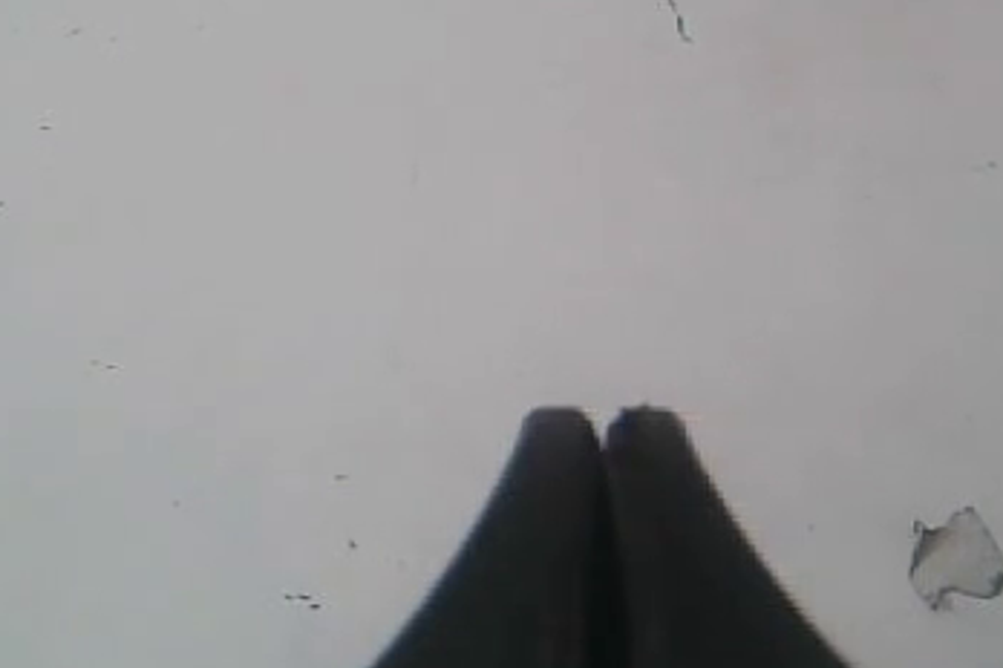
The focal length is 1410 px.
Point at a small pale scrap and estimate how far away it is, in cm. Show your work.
Position in the image: (952, 557)
Opposite edges: (908, 573), (997, 547)
Span in pixels = sqrt((997 - 908)**2 + (573 - 547)**2) = 93 px
Physical span ~ 1.9 cm
Distance from the camera = focal length * physical span / span in pixels = 1410 * 1.9 / 93 = 28.8 cm
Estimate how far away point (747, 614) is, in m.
0.08
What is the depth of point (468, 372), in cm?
35.1
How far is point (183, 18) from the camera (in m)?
0.49
